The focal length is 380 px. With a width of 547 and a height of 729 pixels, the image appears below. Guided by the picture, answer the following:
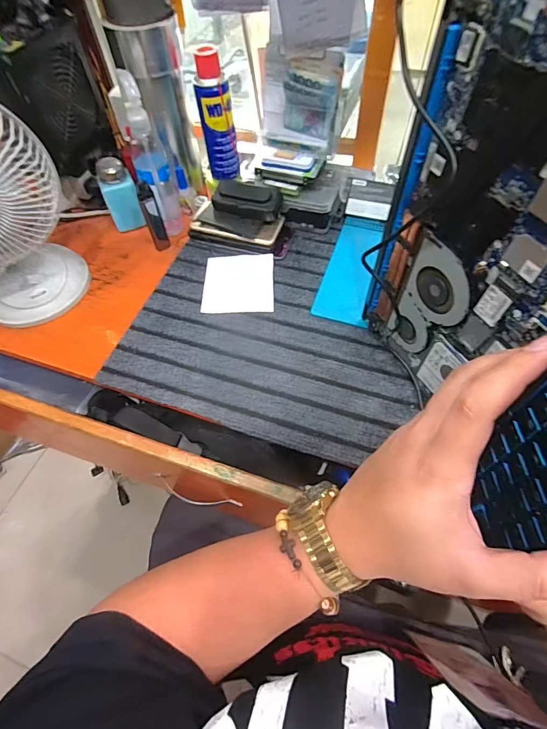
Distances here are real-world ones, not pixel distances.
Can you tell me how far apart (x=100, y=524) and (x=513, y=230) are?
4.078 feet

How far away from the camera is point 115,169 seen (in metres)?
0.58

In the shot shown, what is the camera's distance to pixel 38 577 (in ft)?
3.57

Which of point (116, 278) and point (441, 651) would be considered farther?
point (116, 278)

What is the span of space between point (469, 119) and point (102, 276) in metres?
0.52

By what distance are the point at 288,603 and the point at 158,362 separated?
328mm

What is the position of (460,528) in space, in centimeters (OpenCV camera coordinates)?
(10.5, 9.2, 21.3)

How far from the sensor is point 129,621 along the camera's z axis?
284mm

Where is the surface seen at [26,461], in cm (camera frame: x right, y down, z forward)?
(-80.7, 31.5, 123.2)

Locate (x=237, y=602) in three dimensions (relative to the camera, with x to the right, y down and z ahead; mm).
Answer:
(-25, 169, 267)

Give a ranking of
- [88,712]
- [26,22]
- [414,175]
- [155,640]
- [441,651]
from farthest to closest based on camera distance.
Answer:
[26,22], [441,651], [414,175], [155,640], [88,712]

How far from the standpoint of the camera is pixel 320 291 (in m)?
0.55

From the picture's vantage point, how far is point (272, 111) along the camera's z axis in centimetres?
55.1

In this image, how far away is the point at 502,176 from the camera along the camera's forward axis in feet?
0.83

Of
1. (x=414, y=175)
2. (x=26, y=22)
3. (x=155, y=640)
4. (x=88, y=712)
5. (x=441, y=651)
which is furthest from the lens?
(x=26, y=22)

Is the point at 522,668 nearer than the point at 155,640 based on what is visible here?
No

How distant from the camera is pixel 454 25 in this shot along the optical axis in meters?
0.24

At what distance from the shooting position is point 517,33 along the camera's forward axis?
0.687 feet

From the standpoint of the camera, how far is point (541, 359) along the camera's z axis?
19.1 cm

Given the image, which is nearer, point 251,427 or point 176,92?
point 251,427

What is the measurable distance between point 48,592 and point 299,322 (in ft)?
3.65

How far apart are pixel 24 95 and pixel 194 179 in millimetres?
252

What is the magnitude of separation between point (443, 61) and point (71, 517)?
1.32m
